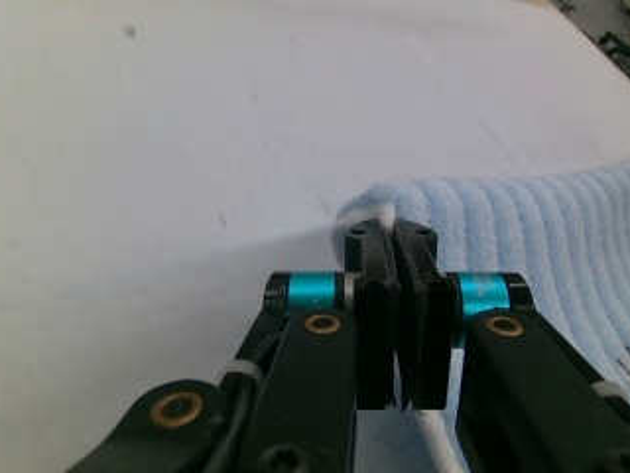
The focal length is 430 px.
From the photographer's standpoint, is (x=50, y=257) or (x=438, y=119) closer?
(x=50, y=257)

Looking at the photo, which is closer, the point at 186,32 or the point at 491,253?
the point at 491,253

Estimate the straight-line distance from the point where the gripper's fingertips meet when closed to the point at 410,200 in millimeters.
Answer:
56

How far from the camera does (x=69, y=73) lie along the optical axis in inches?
6.47

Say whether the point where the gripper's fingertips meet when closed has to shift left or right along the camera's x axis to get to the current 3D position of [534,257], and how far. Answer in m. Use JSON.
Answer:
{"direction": "right", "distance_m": 0.082}

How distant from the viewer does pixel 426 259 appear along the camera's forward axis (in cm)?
8.8

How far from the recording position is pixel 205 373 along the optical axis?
0.400 ft

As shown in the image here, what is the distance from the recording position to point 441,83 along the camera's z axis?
27.5cm

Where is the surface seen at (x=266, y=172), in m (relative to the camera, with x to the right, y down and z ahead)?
(-0.019, -0.026, 0.173)

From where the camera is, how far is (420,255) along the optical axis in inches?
3.53

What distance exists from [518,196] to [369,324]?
0.14 m

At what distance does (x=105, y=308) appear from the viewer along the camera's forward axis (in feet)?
0.40

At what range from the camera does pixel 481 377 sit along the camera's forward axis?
0.214ft

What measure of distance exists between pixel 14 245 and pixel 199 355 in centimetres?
5.9

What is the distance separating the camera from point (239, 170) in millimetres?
169

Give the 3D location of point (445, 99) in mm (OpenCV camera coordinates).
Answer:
(83, -87, 265)

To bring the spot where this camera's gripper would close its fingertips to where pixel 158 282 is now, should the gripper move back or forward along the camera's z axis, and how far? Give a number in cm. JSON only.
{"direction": "forward", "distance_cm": 1.9}

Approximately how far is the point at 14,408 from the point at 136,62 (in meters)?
0.14

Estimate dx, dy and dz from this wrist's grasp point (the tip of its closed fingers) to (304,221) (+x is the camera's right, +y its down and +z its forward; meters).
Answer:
(-0.021, -0.013, 0.053)

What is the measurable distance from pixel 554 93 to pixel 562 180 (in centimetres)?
17.7

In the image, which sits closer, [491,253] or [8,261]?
[8,261]

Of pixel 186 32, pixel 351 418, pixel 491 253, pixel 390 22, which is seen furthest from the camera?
pixel 390 22

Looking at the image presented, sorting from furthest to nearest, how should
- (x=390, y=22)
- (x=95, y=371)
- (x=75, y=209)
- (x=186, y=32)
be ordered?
(x=390, y=22)
(x=186, y=32)
(x=75, y=209)
(x=95, y=371)

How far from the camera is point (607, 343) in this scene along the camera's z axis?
18.7 centimetres

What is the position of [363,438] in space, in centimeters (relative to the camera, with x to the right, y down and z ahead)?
(1.5, 6.1, 12.7)
